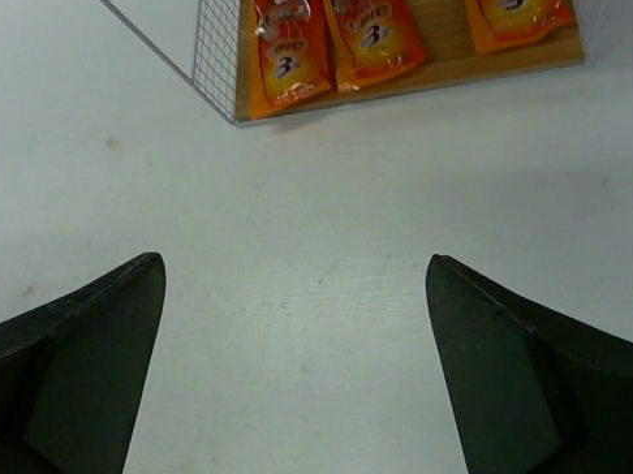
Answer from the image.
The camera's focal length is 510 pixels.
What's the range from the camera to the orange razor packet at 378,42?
about 415mm
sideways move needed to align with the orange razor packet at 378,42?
right: 70mm
